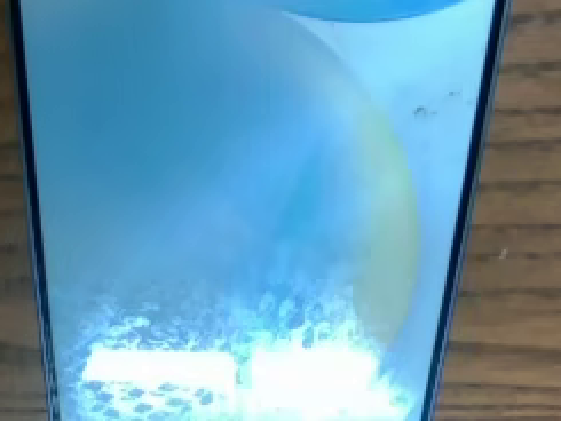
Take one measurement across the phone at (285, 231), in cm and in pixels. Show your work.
Physical size ≈ 7.5 cm
Edge pixels: (33, 231), (463, 231)
Apparent size = 463 - 33 = 430 px
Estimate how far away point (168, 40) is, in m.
0.113
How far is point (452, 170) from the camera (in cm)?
12.5
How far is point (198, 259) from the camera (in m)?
0.131
